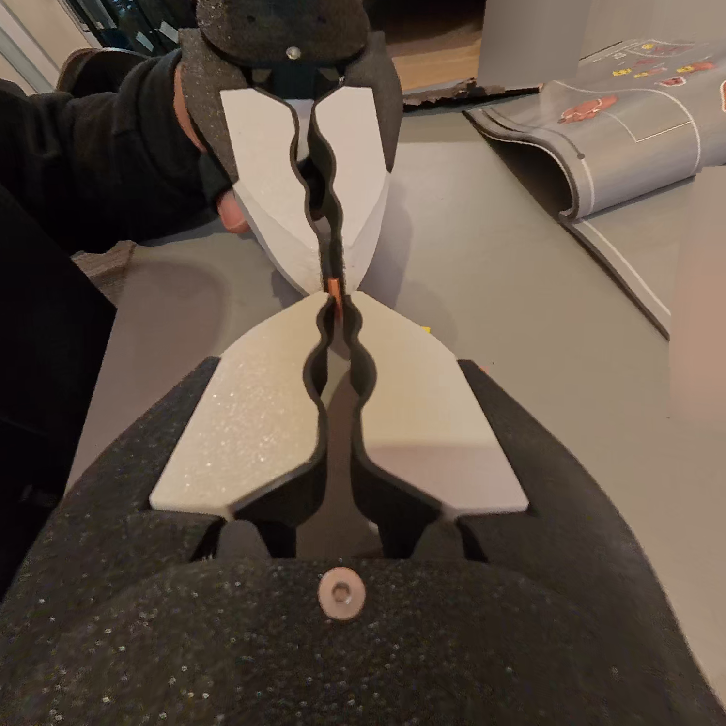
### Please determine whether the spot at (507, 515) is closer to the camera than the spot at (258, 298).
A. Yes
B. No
A. Yes

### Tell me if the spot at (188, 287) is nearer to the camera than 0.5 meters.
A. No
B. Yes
B. Yes

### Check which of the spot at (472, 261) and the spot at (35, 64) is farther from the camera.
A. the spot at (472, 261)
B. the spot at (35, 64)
B. the spot at (35, 64)

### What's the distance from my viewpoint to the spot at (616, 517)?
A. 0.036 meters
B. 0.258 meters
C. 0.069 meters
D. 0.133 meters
C. 0.069 meters

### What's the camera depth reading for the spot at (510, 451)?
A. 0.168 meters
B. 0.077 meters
B. 0.077 meters

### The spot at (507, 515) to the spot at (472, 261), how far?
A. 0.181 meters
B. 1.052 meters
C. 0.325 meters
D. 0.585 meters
A. 0.181 meters

